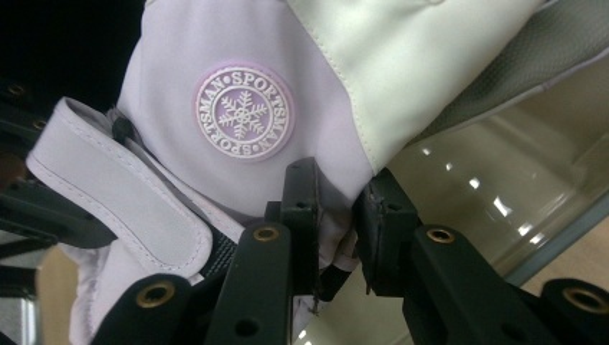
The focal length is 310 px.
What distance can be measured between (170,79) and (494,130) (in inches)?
8.11

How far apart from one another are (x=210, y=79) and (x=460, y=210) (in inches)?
6.87

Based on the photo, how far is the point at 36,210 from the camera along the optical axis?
0.368 ft

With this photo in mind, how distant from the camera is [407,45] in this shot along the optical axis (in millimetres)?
79

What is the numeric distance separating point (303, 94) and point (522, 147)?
179 mm

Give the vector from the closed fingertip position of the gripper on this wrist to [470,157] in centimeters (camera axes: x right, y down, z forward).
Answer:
(10.3, -1.6, 9.7)

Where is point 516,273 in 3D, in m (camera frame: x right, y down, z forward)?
(0.121, 0.058, 0.176)

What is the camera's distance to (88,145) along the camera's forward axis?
11.0cm

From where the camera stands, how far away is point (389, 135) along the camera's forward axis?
86 millimetres

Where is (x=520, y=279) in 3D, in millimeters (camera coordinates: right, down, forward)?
(122, 60, 174)

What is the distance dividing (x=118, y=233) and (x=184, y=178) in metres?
0.03

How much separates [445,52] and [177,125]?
7.7 cm

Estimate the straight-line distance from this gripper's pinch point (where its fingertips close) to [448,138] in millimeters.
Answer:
144

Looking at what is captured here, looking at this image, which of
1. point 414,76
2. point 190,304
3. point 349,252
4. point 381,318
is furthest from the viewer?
point 381,318

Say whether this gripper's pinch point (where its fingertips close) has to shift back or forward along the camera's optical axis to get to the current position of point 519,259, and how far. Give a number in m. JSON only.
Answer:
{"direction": "forward", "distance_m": 0.065}

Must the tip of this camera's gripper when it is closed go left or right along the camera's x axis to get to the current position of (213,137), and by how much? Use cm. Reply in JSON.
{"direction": "left", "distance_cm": 3.6}

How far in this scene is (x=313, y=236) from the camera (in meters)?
0.07

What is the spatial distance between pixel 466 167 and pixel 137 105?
0.642 feet

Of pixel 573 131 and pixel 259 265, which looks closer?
pixel 259 265

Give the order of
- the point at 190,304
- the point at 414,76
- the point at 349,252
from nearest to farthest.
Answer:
the point at 190,304, the point at 414,76, the point at 349,252

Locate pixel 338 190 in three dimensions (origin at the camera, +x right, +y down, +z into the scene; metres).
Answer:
(0.010, 0.005, 0.093)

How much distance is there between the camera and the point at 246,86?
0.09 meters

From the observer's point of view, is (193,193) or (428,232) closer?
(428,232)

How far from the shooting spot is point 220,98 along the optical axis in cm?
9.0

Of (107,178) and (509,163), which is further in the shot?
(509,163)

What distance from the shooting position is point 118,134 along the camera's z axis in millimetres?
96

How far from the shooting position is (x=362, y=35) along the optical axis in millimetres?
83
